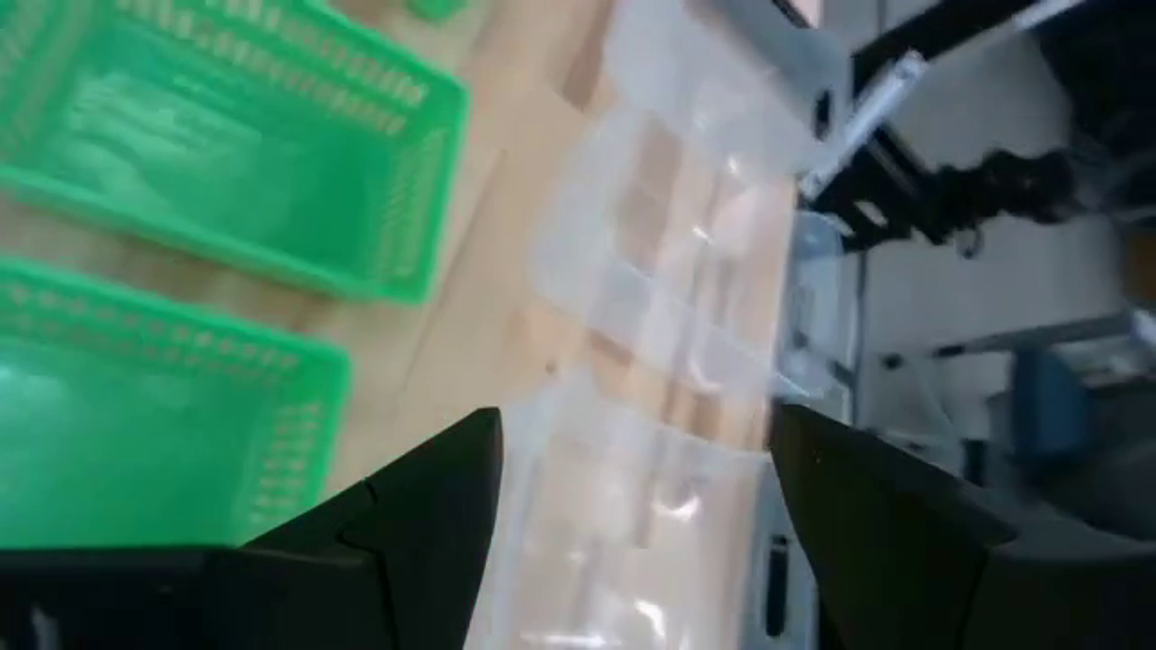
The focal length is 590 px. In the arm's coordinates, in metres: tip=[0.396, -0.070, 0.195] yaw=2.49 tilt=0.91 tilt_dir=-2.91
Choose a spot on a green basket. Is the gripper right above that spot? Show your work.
Green basket: pixel (223, 125)
Spot straight below the gripper: (326, 479)
Error right in the image ≈ -0.065 m
Error up in the image ≈ 0.151 m
Image right, in the arm's axes = (cos(yaw), sin(yaw)) = (cos(2.49), sin(2.49)) = (-0.795, 0.606)
Image up, in the arm's axes = (-sin(yaw), cos(yaw)) = (-0.606, -0.795)
Move = error right × image right + error up × image up = -0.065 × (-0.795, 0.606) + 0.151 × (-0.606, -0.795) = (-0.040, -0.159) m
New position = tip + move = (0.396, -0.070) + (-0.040, -0.159) = (0.356, -0.229) m
Length of the move = √((-0.040)² + (-0.159)²) = 0.164 m
Lined up (within 0.02 m)? 0.164 ≥ 0.02, so no
